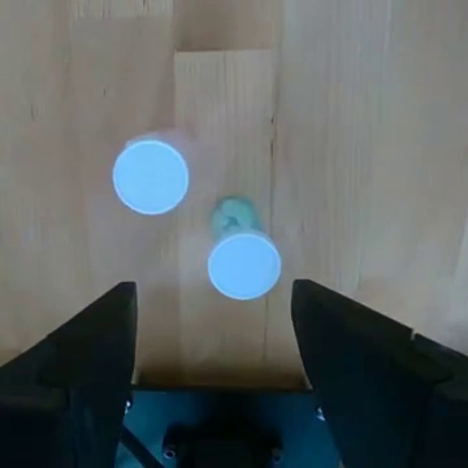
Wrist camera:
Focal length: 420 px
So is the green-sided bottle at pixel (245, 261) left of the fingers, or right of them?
right
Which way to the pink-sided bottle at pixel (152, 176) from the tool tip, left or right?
left
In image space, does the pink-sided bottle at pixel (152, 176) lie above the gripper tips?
yes
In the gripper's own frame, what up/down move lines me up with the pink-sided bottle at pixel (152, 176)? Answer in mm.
23 millimeters up
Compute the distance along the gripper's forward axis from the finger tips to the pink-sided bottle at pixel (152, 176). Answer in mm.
about 45 millimeters
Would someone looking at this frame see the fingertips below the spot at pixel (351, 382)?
no
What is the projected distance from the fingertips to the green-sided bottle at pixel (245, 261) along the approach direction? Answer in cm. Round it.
about 4 centimeters
